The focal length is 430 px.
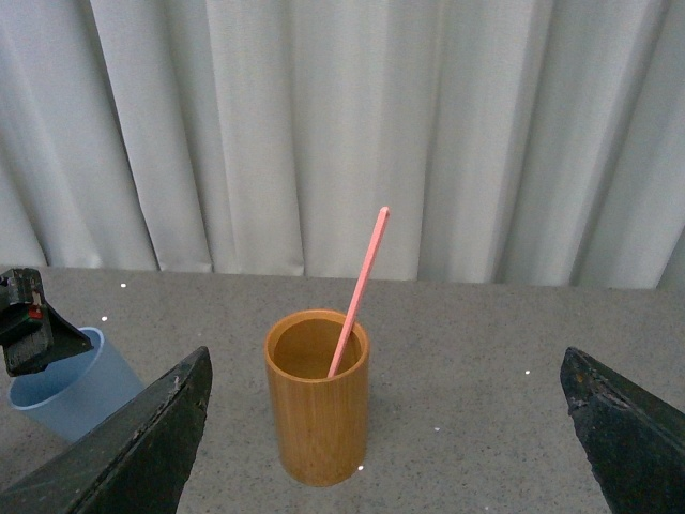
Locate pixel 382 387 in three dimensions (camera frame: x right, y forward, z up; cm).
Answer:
(4.3, 45.6, -13.4)

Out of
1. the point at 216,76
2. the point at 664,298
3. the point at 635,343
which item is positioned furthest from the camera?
the point at 664,298

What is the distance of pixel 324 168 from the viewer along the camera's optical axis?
22.65 inches

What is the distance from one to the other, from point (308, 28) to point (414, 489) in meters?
0.496

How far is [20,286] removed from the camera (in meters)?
0.288

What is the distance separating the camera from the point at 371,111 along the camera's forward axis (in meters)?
0.514

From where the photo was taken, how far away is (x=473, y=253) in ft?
2.037

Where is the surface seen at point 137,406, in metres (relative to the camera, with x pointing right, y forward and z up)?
(-0.038, 0.077, -0.026)

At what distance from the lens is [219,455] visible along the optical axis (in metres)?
0.387

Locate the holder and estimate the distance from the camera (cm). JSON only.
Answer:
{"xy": [316, 427], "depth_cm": 32.0}

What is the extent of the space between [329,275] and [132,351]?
288 mm

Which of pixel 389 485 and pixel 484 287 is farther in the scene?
pixel 484 287

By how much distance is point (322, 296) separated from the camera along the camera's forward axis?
59.7 cm

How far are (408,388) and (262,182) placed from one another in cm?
31.3

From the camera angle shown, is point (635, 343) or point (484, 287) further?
point (484, 287)

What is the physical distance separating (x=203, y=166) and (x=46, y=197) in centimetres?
25.5

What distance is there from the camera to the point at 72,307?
1.888 ft

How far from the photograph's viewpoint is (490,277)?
63.9 centimetres

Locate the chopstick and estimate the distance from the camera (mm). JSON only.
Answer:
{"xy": [358, 290], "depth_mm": 338}
